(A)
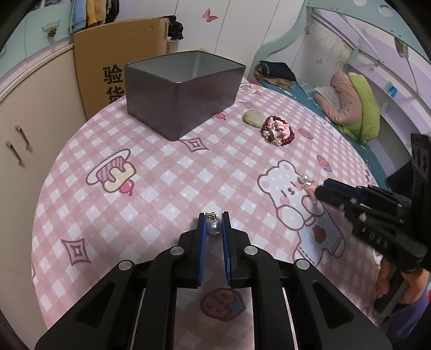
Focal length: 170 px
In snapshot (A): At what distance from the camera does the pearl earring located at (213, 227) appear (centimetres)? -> 12.4 centimetres
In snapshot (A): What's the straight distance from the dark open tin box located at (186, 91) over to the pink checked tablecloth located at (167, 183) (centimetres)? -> 8.5 centimetres
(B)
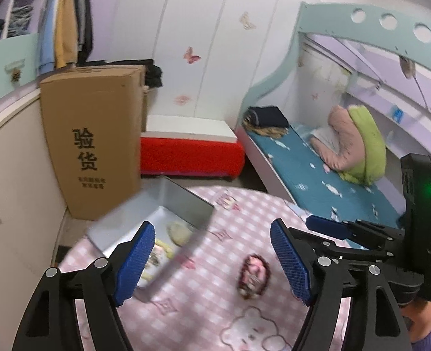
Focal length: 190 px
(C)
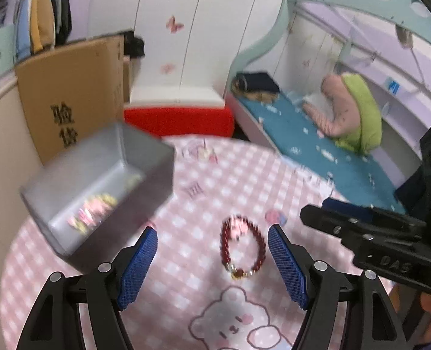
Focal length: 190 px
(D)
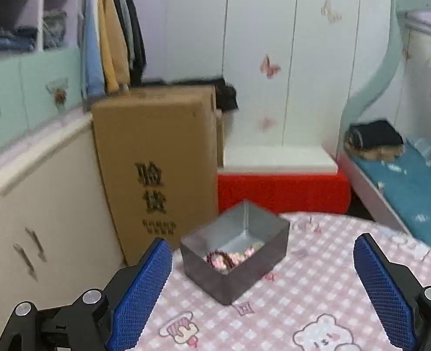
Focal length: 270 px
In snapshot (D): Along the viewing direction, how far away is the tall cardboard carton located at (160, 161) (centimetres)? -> 98.9 centimetres
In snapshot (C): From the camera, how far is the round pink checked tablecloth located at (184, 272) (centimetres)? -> 16.2 centimetres
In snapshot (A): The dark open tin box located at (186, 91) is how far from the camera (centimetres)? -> 13.6 centimetres
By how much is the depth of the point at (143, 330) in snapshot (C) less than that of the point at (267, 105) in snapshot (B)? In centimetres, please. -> 146.2 centimetres
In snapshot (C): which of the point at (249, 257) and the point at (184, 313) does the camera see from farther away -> The point at (249, 257)
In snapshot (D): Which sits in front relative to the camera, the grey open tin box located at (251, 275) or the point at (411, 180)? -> The grey open tin box located at (251, 275)
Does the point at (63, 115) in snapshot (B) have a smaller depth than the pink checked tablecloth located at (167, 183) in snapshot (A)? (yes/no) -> No
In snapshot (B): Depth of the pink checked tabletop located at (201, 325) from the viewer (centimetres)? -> 17.7 centimetres
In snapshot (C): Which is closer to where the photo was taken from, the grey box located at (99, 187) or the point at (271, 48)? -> The grey box located at (99, 187)
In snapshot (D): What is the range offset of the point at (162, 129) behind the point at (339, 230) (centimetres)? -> 46.3 centimetres
